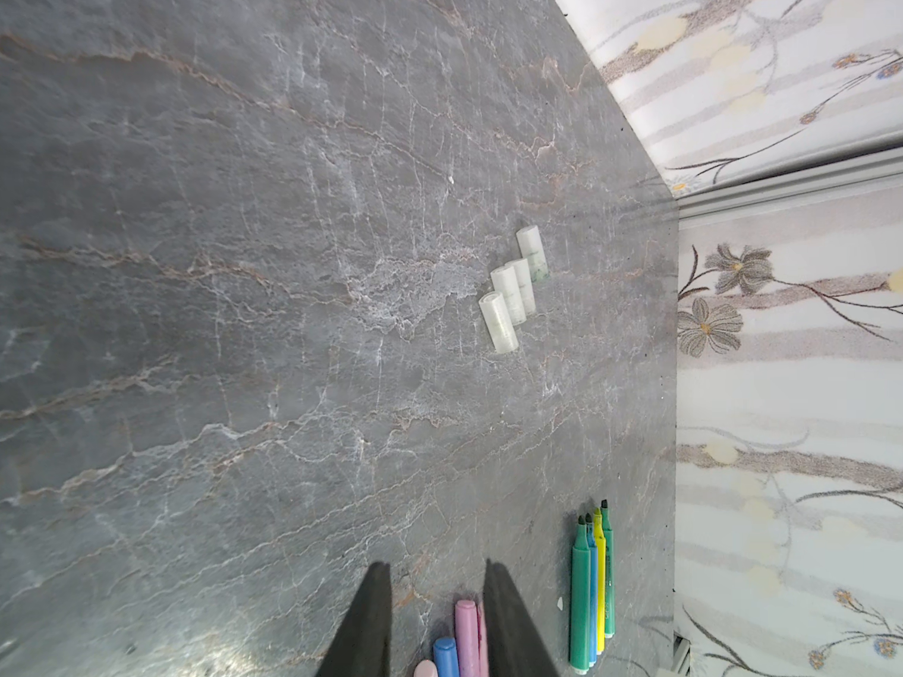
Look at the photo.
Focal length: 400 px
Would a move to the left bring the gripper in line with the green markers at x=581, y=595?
No.
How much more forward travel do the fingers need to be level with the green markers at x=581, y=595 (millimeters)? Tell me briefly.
Something like 156 millimeters.
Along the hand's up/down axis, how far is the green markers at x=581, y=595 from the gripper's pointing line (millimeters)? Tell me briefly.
Just 241 millimeters down.
